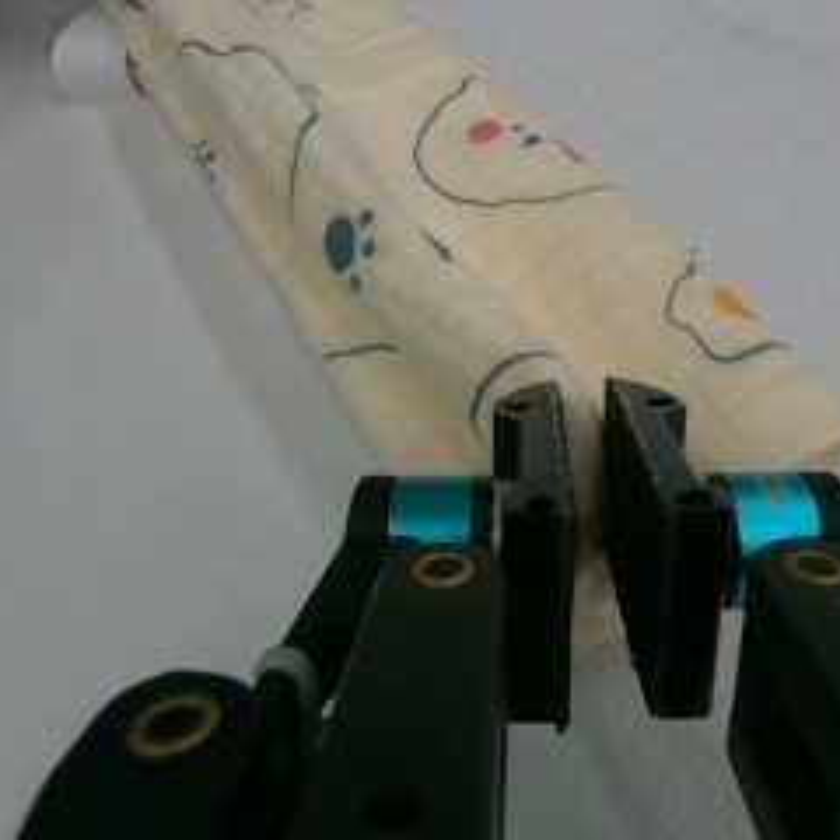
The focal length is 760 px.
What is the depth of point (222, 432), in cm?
16.1
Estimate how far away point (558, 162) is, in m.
0.167
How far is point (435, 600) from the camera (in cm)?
6.4
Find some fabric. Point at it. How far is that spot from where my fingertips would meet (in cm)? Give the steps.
Where the fingertips would meet: pixel (563, 463), depth ≈ 11.2 cm
Fabric: pixel (512, 253), depth ≈ 15.6 cm
Forward = object depth - fingertip depth = 15.6 - 11.2 = 4.4 cm
Right of the fingertips ≈ -0.7 cm
Down from the fingertips ≈ -4.0 cm
Straight-line distance = √(forward² + right² + down²) = √(4.4² + (-0.7)² + (-4.0)²) = 6.0 cm
